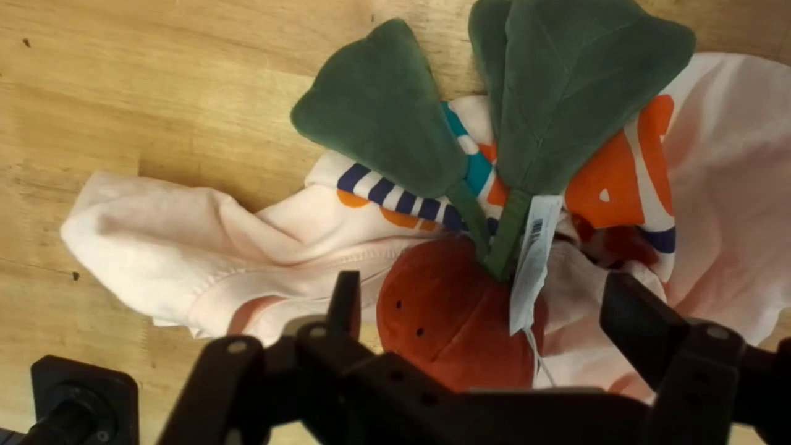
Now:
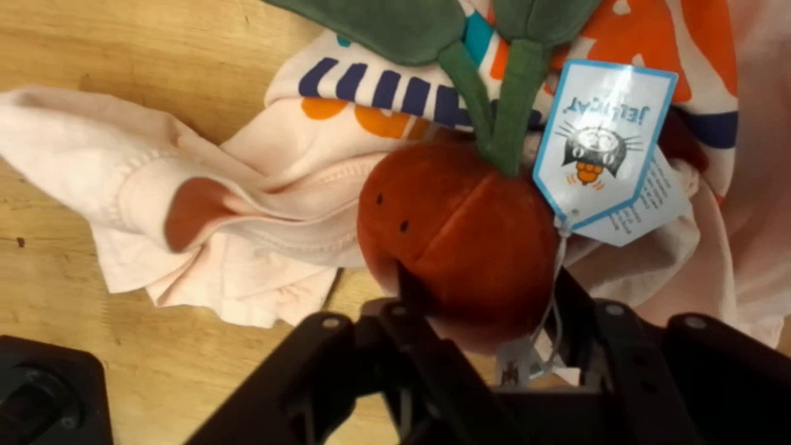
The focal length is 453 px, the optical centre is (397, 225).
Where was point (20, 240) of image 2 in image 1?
[75, 274]
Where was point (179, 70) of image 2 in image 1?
[231, 144]
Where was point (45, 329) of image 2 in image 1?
[88, 351]
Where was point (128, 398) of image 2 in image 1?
[158, 415]
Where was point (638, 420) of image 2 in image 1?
on the gripper
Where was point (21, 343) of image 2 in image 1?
[65, 363]
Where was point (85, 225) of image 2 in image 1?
hidden
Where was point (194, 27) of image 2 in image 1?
[247, 112]
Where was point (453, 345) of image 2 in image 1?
on the gripper
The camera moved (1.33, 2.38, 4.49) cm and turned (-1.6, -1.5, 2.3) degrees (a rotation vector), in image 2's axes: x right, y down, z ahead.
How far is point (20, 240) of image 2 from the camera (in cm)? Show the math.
Same point in image 1: (75, 274)
Lens distortion: small
Corrected for the turn = (75, 274) rotated by (1.6, 1.5, -2.3) degrees = (95, 273)
Disparity in x = 95 - 20 = 75 px
Pixels from centre = 95 - 397 = -302 px
Depth = (focal length * move right - pixels from centre * move ahead) / disparity = (453 * 1.33 - (-302) * 4.49) / 75 = (602.49 - (-1355.98)) / 75 = 1958.47 / 75 = 26.1 cm
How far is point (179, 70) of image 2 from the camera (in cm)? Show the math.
Same point in image 1: (231, 144)
Lens distortion: small
Corrected for the turn = (231, 144) rotated by (1.6, 1.5, -2.3) degrees = (240, 138)
Disparity in y = 138 - 70 = 68 px
Pixels from centre = 138 - 225 = -87 px
Depth = (focal length * move down - pixels from centre * move ahead) / disparity = (453 * 2.38 - (-87) * 4.49) / 68 = (1078.14 - (-390.63)) / 68 = 1468.77 / 68 = 21.6 cm
